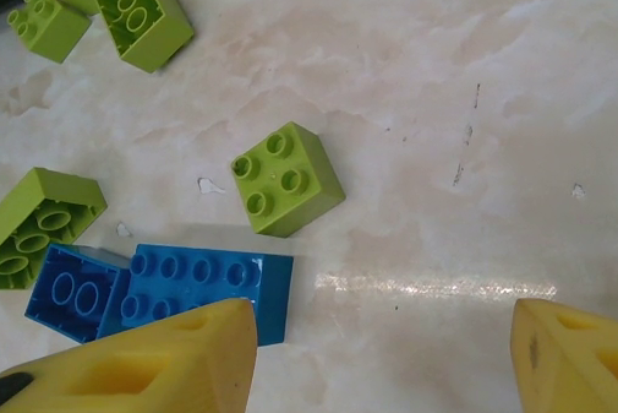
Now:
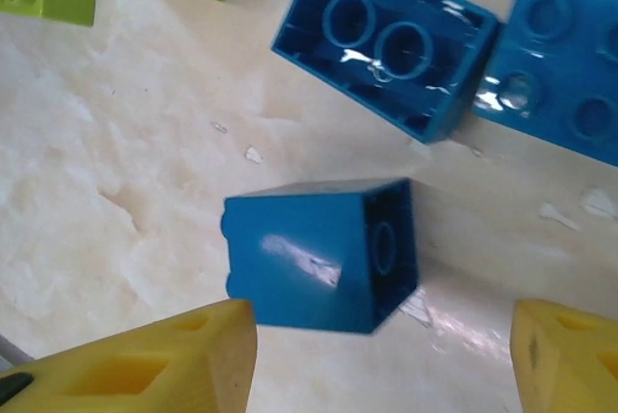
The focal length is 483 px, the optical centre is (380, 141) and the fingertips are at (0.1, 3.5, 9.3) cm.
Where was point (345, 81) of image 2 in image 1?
[59, 323]
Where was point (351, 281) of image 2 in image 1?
out of view
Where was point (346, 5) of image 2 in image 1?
[62, 280]
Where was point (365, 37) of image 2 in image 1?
[70, 296]
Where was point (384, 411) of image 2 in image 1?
out of view
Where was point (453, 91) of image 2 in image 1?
[105, 315]
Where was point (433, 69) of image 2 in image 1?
[102, 304]
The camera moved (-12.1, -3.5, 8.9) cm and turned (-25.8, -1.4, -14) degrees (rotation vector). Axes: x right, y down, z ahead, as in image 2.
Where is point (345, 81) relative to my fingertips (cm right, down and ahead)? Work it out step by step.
Same point in image 1: (59, 323)
Lens distortion: small
With the camera's turn undone = (59, 323) rotated by (25.8, 1.4, 14) degrees = (77, 21)
Parallax in x = 77 - 345 = -268 px
Pixels from centre = 77 - 380 = -303 px
Depth = (focal length · move right - pixels from centre · move ahead) / parallax = (483 · (-12.1) - (-303) · 8.9) / (-268) = (-5844.3 - (-2696.7)) / (-268) = -3147.6 / (-268) = 11.7 cm
Right of the camera = (x - centre x) · depth / focal length = (345 - 380) · 11.7 / 483 = -0.8 cm
Down from the camera = (y - centre y) · depth / focal length = (81 - 141) · 11.7 / 483 = -1.5 cm
From the fingertips = (right, down, depth) - fingertips = (-0.8, -1.5, 11.7) - (0.1, 3.5, 9.3) = (-0.9, -5.0, 2.4) cm
Between the fingers? no
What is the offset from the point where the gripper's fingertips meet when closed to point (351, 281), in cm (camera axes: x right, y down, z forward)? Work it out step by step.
Same point in image 1: out of view, so can't triangulate
Depth by eye ≈ 10.7 cm
Right of the camera = (x - centre x) · depth / focal length = (351 - 380) · 10.7 / 483 = -0.6 cm
Down from the camera = (y - centre y) · depth / focal length = (281 - 141) · 10.7 / 483 = 3.1 cm
From the fingertips = (right, down, depth) - fingertips = (-0.6, 3.1, 10.7) - (0.1, 3.5, 9.3) = (-0.7, -0.4, 1.4) cm
Between the fingers? maybe
